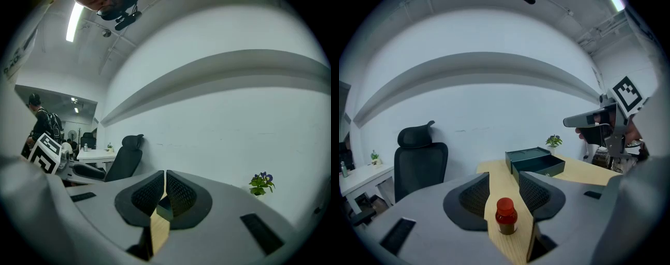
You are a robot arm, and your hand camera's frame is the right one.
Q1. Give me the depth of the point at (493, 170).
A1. 411 mm

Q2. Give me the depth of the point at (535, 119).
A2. 634 mm

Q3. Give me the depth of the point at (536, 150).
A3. 487 mm

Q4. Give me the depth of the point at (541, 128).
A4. 653 mm

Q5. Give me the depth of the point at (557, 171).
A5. 290 mm

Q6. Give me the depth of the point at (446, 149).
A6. 346 mm

